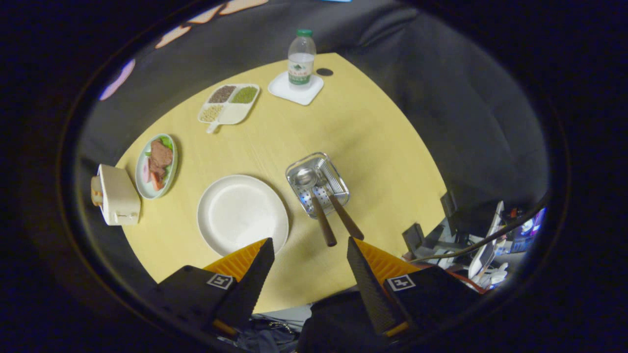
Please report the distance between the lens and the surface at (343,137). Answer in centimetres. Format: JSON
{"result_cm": 37.1}
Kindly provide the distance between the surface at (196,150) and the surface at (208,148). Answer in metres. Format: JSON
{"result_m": 0.041}
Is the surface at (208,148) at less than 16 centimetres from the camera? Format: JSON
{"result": false}
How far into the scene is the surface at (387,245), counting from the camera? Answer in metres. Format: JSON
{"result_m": 0.336}
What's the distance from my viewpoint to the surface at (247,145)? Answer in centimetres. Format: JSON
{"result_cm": 34.1}
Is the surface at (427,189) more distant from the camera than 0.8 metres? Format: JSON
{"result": false}
